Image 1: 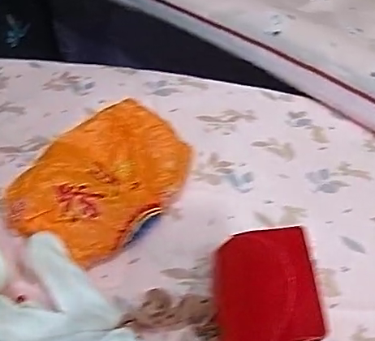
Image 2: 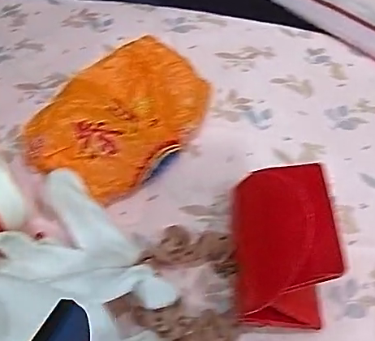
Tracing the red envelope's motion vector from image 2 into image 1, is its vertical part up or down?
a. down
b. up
a
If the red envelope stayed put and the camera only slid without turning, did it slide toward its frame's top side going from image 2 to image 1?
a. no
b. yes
b
